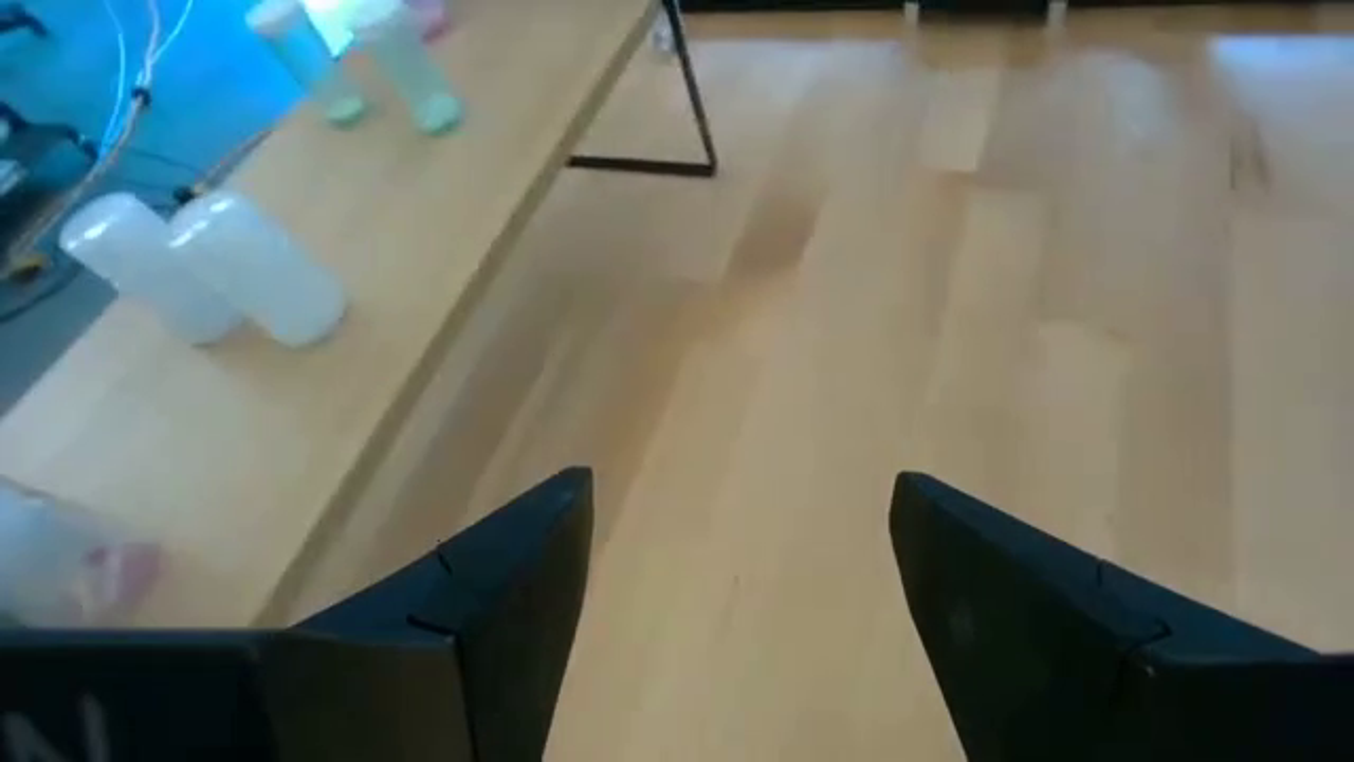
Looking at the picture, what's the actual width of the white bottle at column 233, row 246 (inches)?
1.3
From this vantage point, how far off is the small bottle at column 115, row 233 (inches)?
10.2
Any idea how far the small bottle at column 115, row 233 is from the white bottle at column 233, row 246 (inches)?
2.2
